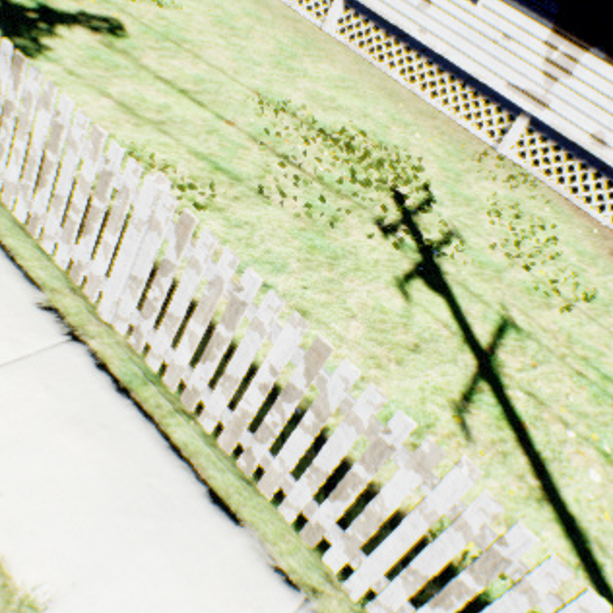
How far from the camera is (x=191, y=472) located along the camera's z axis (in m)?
3.95

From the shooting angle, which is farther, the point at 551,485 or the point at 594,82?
the point at 594,82

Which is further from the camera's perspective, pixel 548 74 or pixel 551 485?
pixel 548 74

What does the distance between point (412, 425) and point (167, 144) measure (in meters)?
4.93

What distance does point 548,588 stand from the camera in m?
3.14

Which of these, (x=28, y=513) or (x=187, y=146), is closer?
(x=28, y=513)

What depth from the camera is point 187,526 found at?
3.69 m

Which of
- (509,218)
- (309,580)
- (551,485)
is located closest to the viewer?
(309,580)

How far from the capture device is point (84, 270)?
4.60 m

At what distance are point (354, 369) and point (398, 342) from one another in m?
2.81

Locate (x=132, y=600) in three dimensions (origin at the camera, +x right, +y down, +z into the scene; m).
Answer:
(-0.88, 1.46, 3.28)

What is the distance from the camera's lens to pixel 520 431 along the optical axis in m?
5.97

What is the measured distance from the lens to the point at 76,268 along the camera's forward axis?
4625 mm

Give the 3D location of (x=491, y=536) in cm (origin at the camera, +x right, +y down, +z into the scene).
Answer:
(92, 113, 327)

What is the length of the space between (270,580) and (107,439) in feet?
4.13

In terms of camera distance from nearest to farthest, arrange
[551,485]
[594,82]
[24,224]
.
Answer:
[24,224] → [551,485] → [594,82]

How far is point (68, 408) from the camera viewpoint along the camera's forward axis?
388 centimetres

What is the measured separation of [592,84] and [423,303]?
23.6 feet

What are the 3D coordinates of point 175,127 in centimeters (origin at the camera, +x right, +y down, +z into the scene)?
(-161, -222, 737)

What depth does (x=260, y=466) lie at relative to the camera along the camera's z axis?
435 centimetres

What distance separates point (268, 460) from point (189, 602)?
3.07 ft

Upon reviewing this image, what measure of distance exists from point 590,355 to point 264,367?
5.41 metres

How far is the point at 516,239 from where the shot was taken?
935 cm
